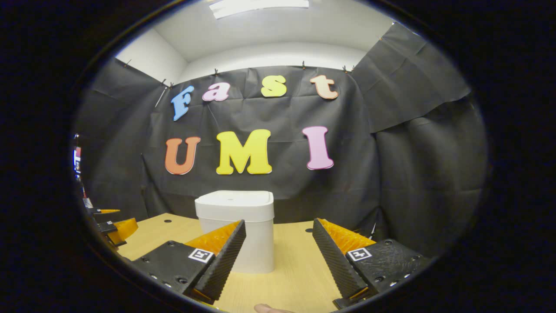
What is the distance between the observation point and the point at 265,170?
82.4 cm

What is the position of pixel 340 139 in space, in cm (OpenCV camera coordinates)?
(39.3, -15.5, 83.0)

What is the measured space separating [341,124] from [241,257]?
0.94 metres

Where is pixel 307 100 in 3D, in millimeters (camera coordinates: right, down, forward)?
(194, -483, 877)

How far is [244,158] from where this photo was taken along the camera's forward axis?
0.83m

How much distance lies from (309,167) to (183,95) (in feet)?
4.16

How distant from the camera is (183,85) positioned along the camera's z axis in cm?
89.7

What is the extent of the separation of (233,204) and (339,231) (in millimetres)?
243

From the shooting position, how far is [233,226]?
127 mm

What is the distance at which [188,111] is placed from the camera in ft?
2.82

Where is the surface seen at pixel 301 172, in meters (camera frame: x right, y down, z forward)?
(0.130, 0.080, 0.812)

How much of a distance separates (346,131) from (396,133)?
0.35m

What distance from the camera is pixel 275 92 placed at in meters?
0.91

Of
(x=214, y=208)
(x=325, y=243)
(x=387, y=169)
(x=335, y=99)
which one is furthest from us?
(x=335, y=99)

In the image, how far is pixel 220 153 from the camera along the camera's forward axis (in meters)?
0.83

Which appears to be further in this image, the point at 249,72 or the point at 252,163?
the point at 249,72

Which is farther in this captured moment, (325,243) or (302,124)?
(302,124)

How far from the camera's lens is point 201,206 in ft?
0.90

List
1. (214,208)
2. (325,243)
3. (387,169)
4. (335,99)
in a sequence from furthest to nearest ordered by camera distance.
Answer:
(335,99)
(387,169)
(214,208)
(325,243)

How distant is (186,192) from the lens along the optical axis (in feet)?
2.52

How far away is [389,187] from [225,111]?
1253 millimetres

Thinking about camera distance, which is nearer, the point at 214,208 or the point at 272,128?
the point at 214,208

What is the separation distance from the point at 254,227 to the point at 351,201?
74.8 centimetres
